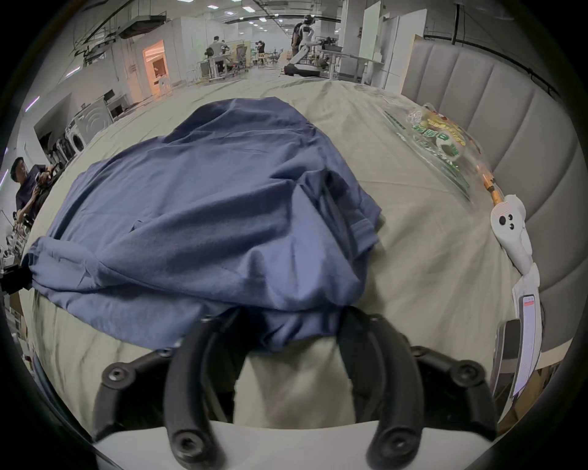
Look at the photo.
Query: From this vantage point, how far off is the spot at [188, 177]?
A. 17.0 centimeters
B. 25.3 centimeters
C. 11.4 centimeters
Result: A.
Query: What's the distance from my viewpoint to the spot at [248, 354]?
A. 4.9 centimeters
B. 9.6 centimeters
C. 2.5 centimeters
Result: B.
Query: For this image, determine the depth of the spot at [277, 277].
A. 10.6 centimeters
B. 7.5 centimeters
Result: A.
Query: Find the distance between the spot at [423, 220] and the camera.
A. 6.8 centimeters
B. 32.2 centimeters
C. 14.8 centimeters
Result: C.
